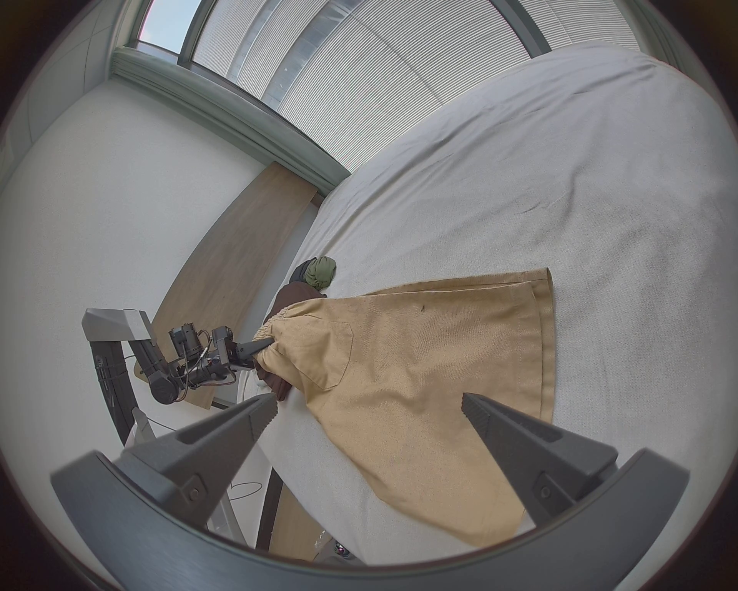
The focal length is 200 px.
Point (398, 392) appears at a camera distance of 22.3cm.
In this photo, of point (485, 360) and point (333, 359), the one closer to the camera is point (485, 360).
In camera coordinates, point (375, 191) has a depth of 60.3cm.
The estimated distance from point (316, 243) to point (339, 249) is 28.5cm.
Of point (339, 249) and point (480, 344), the one farther from the camera is point (339, 249).
Looking through the camera, point (316, 243) is about 85.3cm away.
